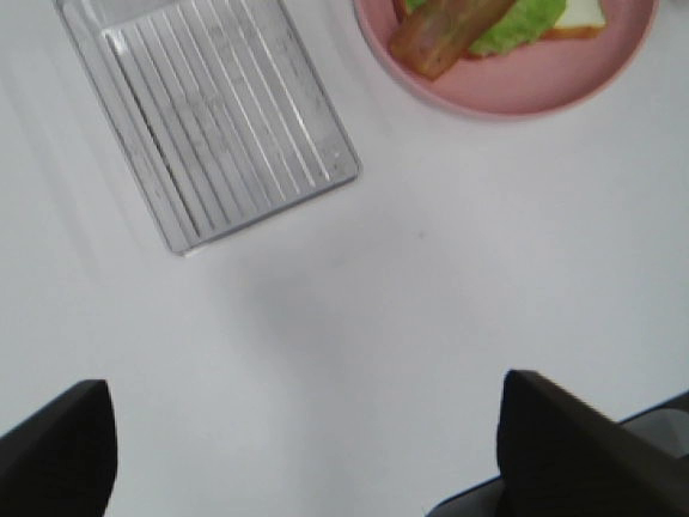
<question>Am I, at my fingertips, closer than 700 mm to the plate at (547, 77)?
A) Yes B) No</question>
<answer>A</answer>
